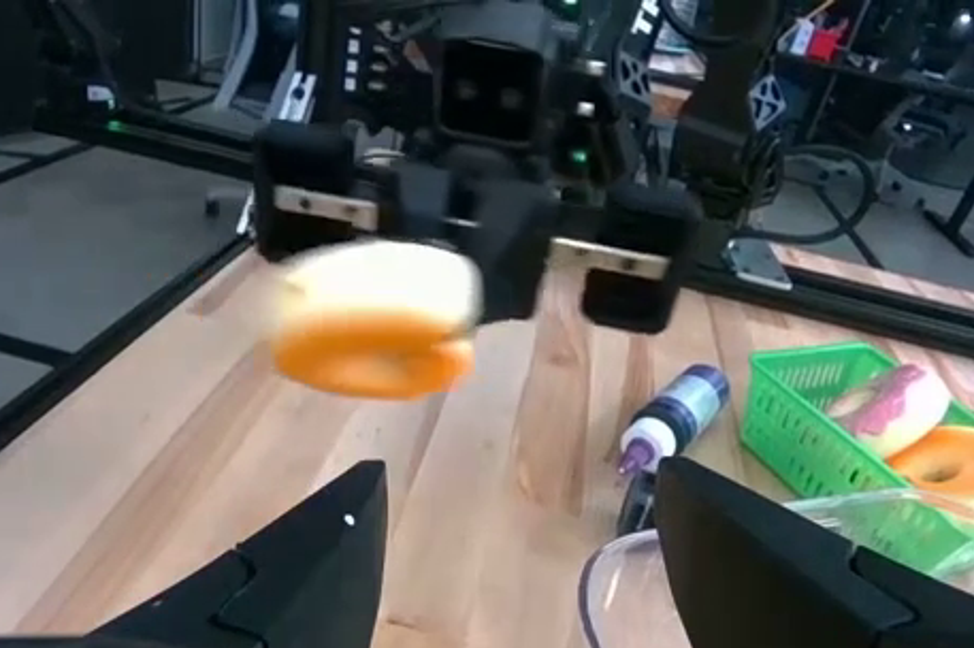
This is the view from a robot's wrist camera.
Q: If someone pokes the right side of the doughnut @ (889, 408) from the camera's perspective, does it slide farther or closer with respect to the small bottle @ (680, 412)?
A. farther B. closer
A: B
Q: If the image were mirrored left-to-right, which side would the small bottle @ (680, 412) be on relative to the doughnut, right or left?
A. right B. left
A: A
